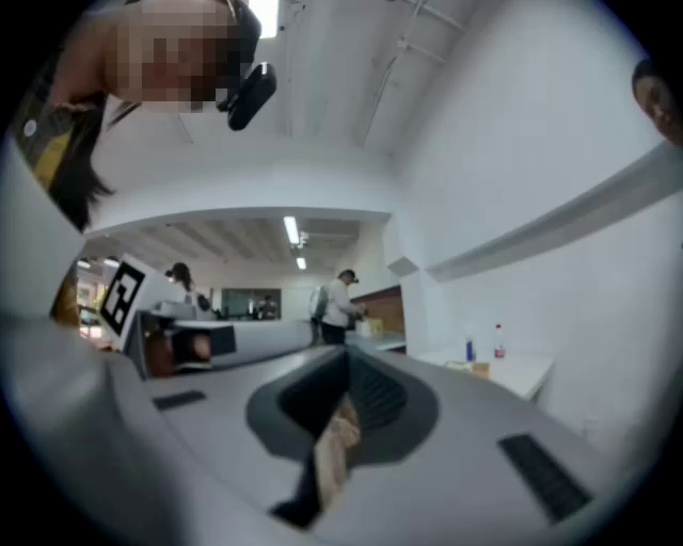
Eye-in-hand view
How far from the camera would you say the holder near <467, 367> is (meters)?
0.57
How far from the camera would you say the surface at <372, 207> is (meters)?
1.56
How far from the camera would you say the surface at <292, 225> is (meters)?
2.97
How far from the camera would you say the surface at <366, 291> is (meters)?
3.08
